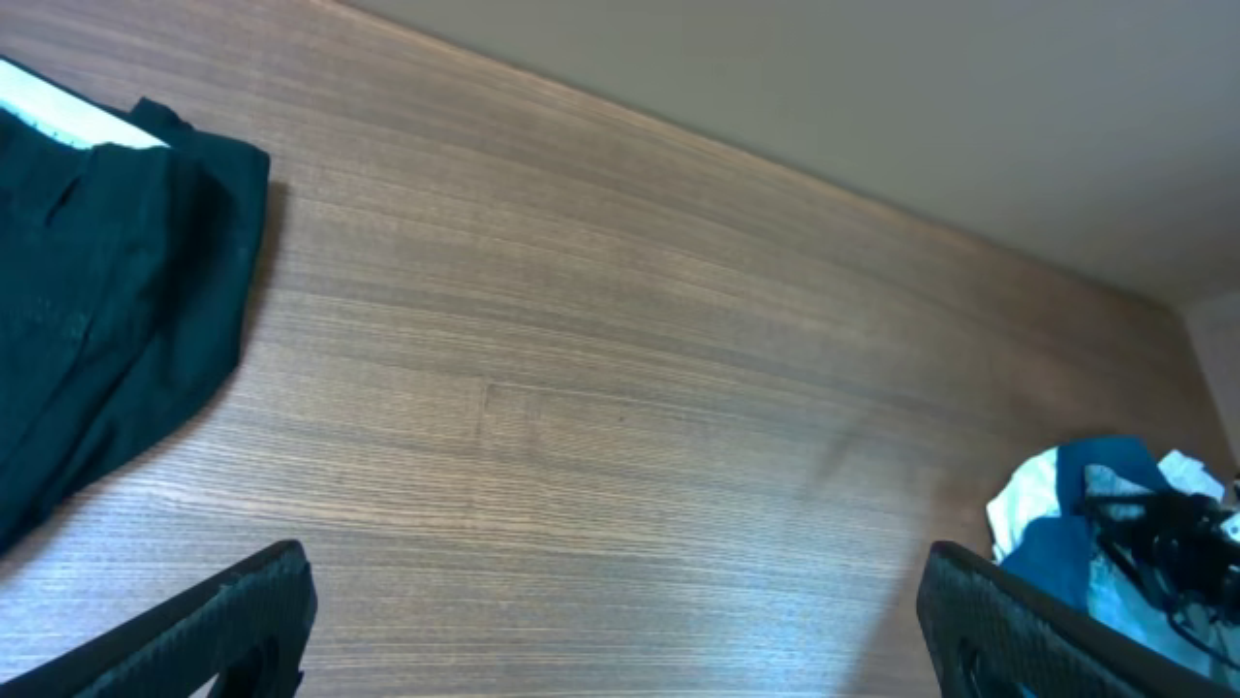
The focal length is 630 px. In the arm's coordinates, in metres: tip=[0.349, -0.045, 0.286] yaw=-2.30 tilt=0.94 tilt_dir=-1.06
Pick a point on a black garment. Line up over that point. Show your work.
Black garment: pixel (130, 223)
Going straight down, the gripper lands at: (400, 611)
Gap right in the picture ≈ -0.161 m
Gap up in the picture ≈ 0.174 m
Picture right, in the arm's axes = (cos(yaw), sin(yaw)) = (cos(-2.30), sin(-2.30)) = (-0.666, -0.746)
Picture up, in the arm's axes = (-sin(yaw), cos(yaw)) = (0.746, -0.666)
Move = gap right · picture right + gap up · picture up = -0.161 · (-0.666, -0.746) + 0.174 · (0.746, -0.666) = (0.237, 0.004) m
New position = tip + move = (0.349, -0.045) + (0.237, 0.004) = (0.586, -0.041) m
Distance to move = √(0.237² + 0.004²) = 0.237 m
Already lined up (within 0.02 m)? 0.237 ≥ 0.02, so no
